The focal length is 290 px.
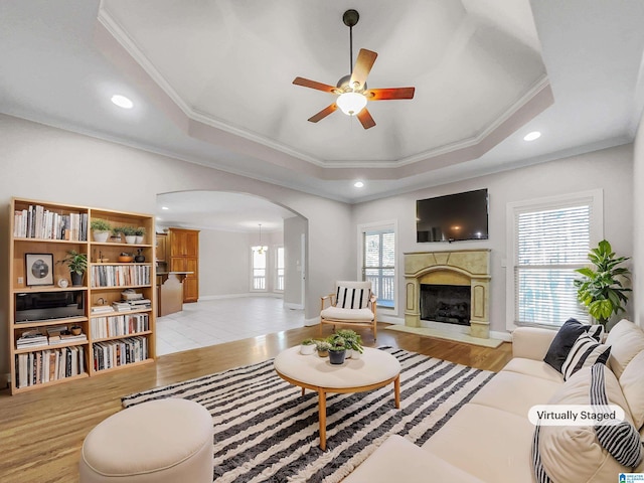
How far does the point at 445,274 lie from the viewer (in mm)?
5105

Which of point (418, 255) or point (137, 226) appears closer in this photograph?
point (137, 226)

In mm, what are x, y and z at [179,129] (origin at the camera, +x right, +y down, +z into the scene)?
(-1594, -1256, 3242)

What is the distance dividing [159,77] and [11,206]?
1.83 metres

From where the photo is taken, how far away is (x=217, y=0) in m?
2.29

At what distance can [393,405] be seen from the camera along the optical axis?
2.47m

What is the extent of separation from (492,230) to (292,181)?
3.41 metres

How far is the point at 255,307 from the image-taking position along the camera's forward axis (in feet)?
27.3

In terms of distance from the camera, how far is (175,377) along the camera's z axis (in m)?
3.12

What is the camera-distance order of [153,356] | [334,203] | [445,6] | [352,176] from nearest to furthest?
[445,6] < [153,356] < [352,176] < [334,203]

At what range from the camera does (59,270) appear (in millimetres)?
3141

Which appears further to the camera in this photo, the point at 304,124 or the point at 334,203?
the point at 334,203

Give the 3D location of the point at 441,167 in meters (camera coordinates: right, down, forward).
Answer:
(1.87, -1.16, 4.55)

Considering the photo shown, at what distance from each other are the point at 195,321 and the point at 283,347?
9.57 ft

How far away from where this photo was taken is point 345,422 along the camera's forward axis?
2.23 meters

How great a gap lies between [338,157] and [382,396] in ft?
12.1

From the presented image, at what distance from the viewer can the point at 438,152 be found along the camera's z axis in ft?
14.9

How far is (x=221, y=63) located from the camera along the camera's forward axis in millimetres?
2896

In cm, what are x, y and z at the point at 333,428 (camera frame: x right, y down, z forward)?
(9, 138, 215)

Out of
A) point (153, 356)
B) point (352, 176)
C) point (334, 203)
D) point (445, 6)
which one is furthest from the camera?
point (334, 203)

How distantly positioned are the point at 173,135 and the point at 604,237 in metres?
5.36

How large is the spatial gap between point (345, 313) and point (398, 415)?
237cm

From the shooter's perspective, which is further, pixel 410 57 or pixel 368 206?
pixel 368 206
